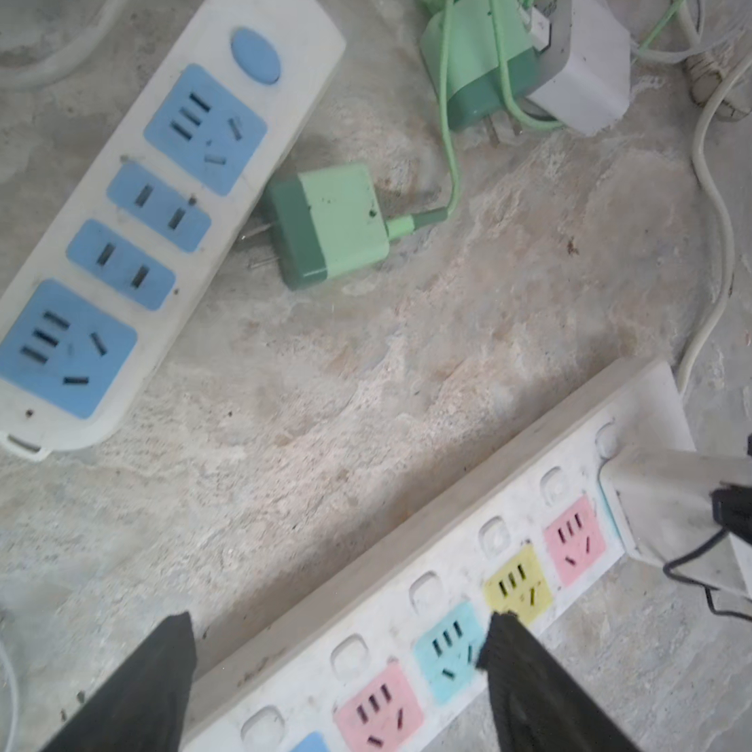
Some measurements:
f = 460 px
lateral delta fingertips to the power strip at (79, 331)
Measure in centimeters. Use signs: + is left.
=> 8.9
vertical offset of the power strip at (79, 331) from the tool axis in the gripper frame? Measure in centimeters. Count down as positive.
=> -2.9
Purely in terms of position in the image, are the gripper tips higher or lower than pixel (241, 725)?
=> Higher.
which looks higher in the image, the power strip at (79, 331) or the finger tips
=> The power strip at (79, 331).
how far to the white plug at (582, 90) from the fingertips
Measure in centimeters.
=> 25.3
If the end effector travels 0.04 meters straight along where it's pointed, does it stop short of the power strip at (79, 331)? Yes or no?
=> Yes.
